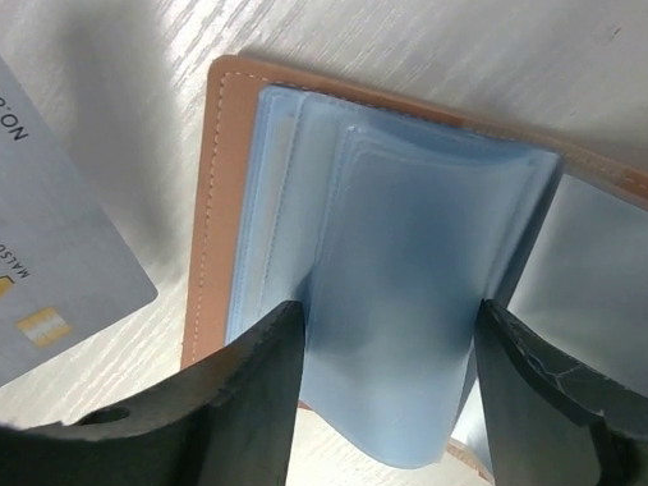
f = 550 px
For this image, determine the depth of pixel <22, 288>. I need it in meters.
0.13 m
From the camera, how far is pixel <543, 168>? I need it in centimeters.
13 cm
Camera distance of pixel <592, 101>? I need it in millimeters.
125 mm
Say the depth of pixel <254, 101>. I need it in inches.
5 in
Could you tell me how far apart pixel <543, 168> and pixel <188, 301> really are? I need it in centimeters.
10 cm
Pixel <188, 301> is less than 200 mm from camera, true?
yes
